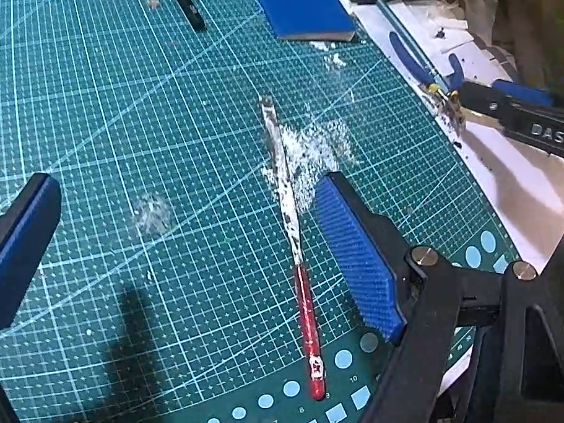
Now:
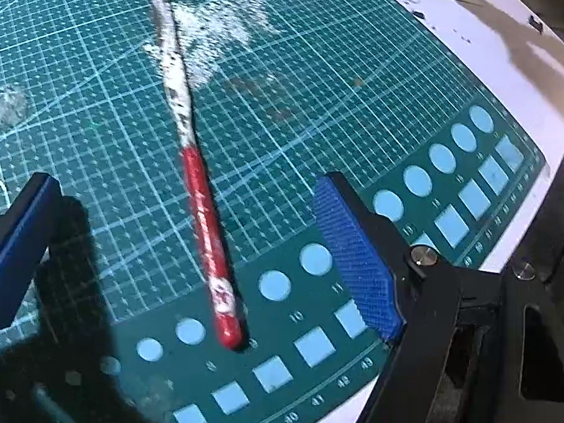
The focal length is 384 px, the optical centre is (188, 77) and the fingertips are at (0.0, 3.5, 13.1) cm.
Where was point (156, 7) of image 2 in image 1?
[269, 130]
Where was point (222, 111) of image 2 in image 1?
[319, 234]
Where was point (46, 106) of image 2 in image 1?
[186, 219]
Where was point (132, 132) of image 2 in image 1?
[257, 247]
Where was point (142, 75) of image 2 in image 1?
[261, 197]
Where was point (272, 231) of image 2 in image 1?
[345, 324]
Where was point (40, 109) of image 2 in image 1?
[182, 221]
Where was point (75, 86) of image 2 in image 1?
[209, 202]
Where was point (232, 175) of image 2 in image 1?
[323, 284]
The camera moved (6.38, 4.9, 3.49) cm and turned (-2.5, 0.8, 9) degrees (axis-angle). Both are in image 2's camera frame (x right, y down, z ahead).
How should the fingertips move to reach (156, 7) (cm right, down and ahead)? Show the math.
In image 1: (269, 130)
Lens distortion: small
Without the rotation = (269, 130) rotated by (2.5, -0.8, -9) degrees = (269, 100)
Disparity in x = 269 − 156 = 113 px
Pixels from centre = 269 − 188 = 81 px
Depth = (focal length × move right − pixels from centre × move ahead) ÷ disparity = (384 × 6.38 − 81 × 3.49) ÷ 113 = (2449.92 − 282.69) ÷ 113 = 2167.23 ÷ 113 = 19.2 cm
Right of the camera = (x − centre x) × depth ÷ focal length = (156 − 188) × 19.2 ÷ 384 = -1.6 cm
Down from the camera = (y − centre y) × depth ÷ focal length = (7 − 77) × 19.2 ÷ 384 = -3.5 cm
Offset = (right, down, depth) − fingertips = (-1.6, -3.5, 19.2) − (0.0, 3.5, 13.1) = (-1.6, -7.0, 6.1) cm
Would the fingertips close on that exact spot? no
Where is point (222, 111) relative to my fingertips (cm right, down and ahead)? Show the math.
In image 1: (319, 234)
Lens distortion: too large to triangulate
Estimated depth ≈ 15.1 cm
Right of the camera = (x − centre x) × depth ÷ focal length = (222 − 188) × 15.1 ÷ 384 = 1.3 cm
Down from the camera = (y − centre y) × depth ÷ focal length = (111 − 77) × 15.1 ÷ 384 = 1.3 cm
Offset = (right, down, depth) − fingertips = (1.3, 1.3, 15.1) − (0.0, 3.5, 13.1) = (1.3, -2.2, 2.0) cm
Would the fingertips close on that exact spot? no
